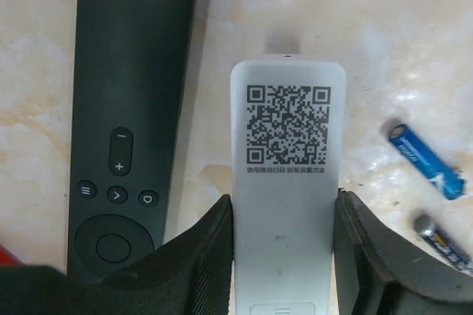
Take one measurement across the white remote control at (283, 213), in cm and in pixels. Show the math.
Actual size ≈ 3.3 cm
Edges: (233, 213), (332, 213)
Size in pixels = 332 − 233 = 99 px
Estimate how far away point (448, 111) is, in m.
0.171
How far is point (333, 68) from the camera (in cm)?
11.8
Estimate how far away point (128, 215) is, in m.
0.161
